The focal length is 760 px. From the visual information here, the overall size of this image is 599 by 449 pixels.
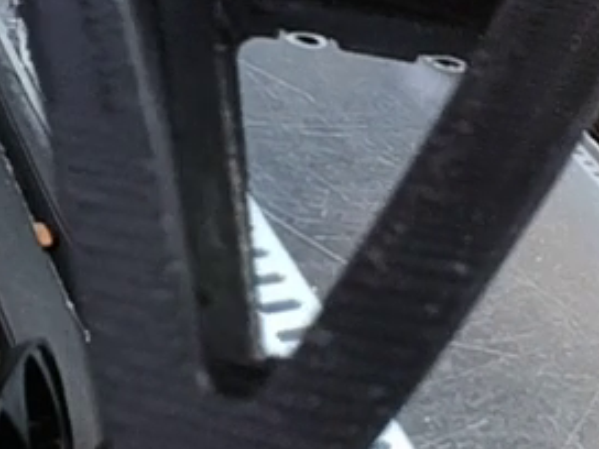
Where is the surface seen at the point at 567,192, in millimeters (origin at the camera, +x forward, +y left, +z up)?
(461, -170, 20)

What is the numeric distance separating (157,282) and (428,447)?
19.3cm

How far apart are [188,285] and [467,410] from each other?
218mm

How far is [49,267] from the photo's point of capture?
0.205 meters

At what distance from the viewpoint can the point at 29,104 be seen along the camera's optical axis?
0.245 m

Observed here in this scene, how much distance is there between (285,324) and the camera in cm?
23.5

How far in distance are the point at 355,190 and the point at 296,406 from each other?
263 mm

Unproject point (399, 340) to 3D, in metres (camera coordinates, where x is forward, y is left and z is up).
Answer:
(0.053, -0.007, -0.008)

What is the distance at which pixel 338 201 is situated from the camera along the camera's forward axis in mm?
302

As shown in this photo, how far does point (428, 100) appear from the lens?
43.5 centimetres

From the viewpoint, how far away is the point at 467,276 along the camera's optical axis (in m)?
0.051

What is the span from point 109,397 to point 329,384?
0.017m

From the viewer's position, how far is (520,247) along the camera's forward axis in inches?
14.30

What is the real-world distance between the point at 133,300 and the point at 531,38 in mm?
34

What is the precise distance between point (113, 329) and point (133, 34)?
0.88 inches

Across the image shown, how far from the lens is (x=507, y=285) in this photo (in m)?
0.329

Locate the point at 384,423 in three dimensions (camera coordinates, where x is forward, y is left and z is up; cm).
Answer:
(5.4, -0.6, -1.4)

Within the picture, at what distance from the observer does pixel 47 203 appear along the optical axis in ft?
0.713
